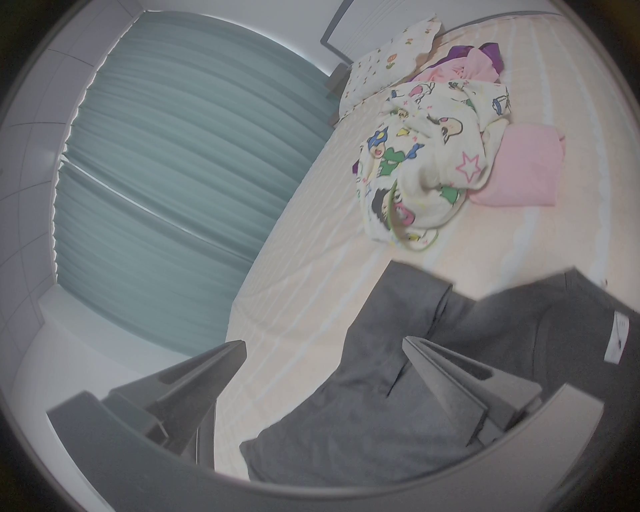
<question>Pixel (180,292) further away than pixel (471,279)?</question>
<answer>Yes.</answer>
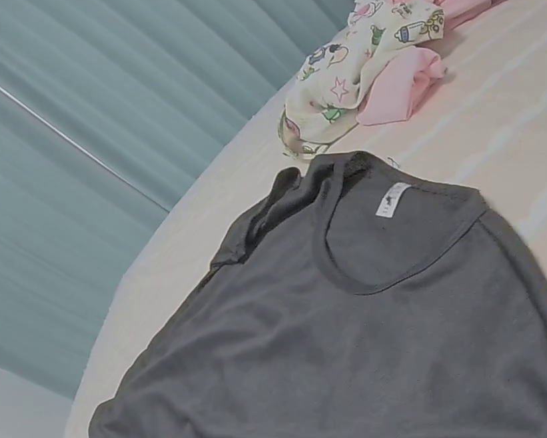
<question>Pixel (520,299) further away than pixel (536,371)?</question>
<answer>Yes.</answer>
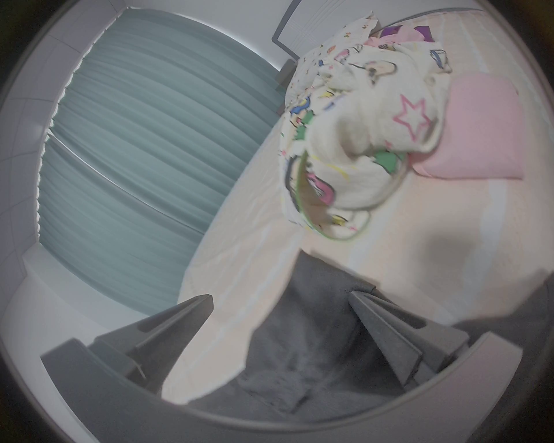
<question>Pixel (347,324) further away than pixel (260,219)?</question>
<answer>No.</answer>
